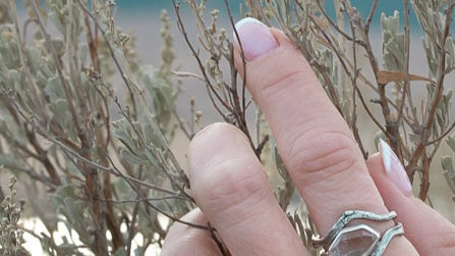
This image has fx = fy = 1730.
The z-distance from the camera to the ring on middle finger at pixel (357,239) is 40.5cm.
